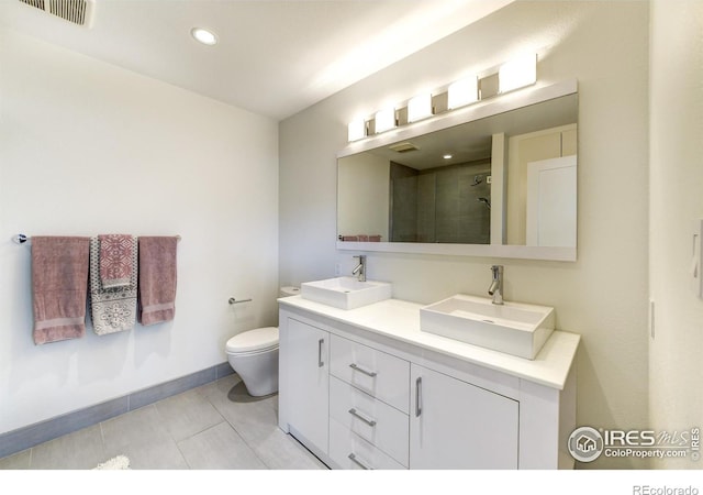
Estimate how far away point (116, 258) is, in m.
1.838
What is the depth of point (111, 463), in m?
1.518
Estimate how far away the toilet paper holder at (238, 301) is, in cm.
253.1
